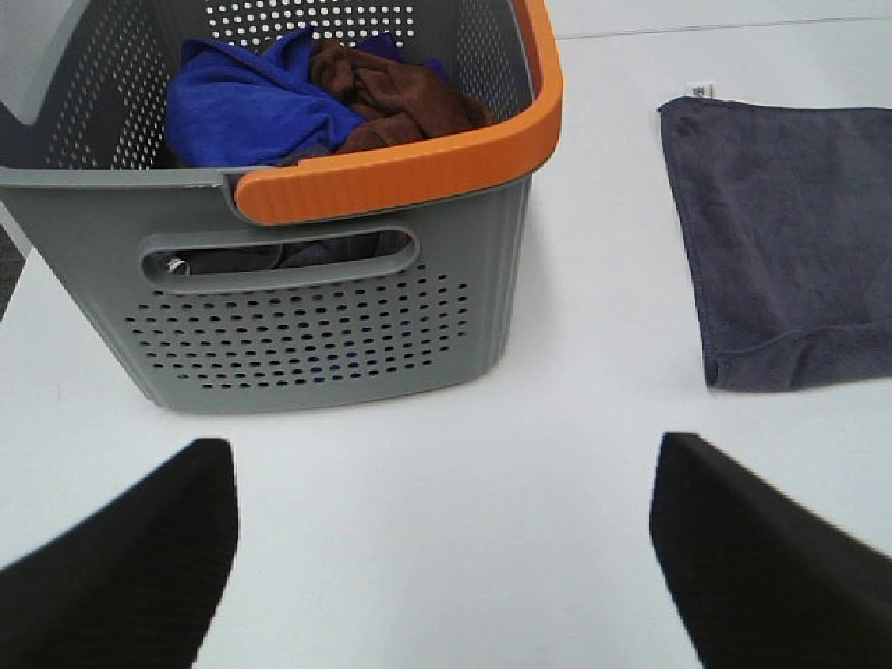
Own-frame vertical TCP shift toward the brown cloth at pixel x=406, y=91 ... up
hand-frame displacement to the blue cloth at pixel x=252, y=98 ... left by 0.12 metres, then up by 0.04 metres, then forward by 0.39 metres
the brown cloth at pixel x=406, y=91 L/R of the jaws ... left
